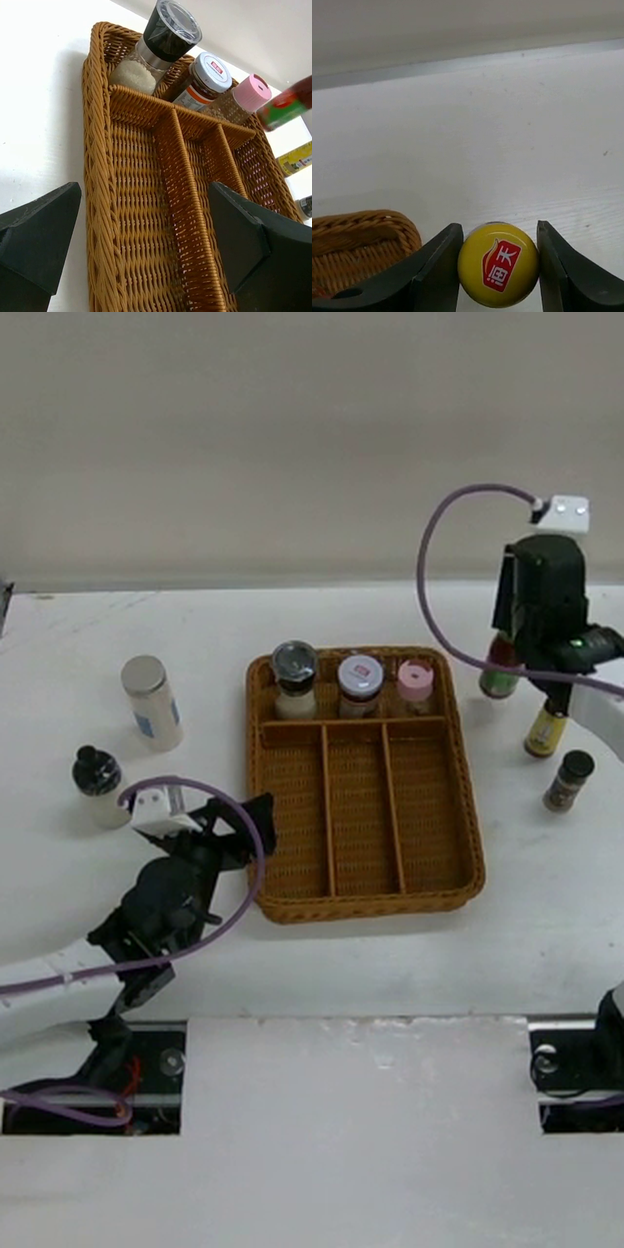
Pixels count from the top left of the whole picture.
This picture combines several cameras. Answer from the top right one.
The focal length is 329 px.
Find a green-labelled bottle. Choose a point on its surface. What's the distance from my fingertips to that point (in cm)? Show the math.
Where the fingertips would meet: pixel (499, 230), depth ≈ 14.9 cm
Green-labelled bottle: pixel (498, 264), depth ≈ 12.6 cm
Ahead = object depth − fingertip depth = 12.6 − 14.9 = -2.3 cm
Right of the fingertips ≈ 0.0 cm
Down from the fingertips ≈ 1.0 cm
Distance = √(ahead² + right² + down²) = √((-2.3)² + 0.0² + 1.0²) = 2.5 cm
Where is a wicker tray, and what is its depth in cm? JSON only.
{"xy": [322, 235], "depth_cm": 28.9}
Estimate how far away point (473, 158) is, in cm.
37.7
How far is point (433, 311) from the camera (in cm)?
9.0
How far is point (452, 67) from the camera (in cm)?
41.4
